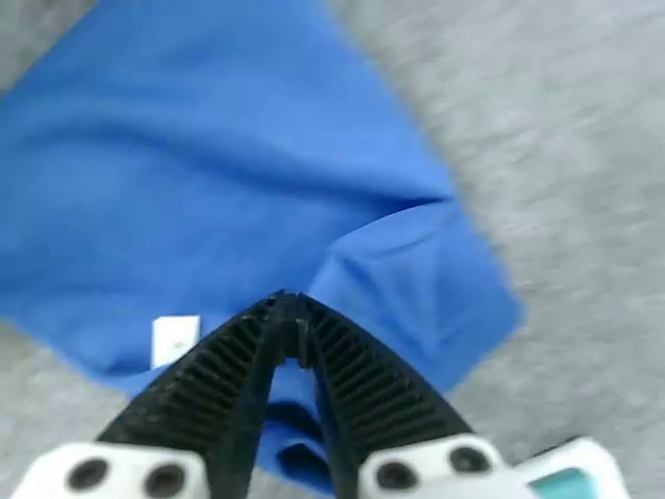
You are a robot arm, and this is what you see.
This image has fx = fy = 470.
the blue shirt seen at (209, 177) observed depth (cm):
16.8
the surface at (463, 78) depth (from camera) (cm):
16.9
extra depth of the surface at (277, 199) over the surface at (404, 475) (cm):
9.7
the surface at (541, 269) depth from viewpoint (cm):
19.5
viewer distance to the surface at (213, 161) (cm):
16.6
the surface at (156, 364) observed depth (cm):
18.4
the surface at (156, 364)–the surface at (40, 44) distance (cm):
12.1
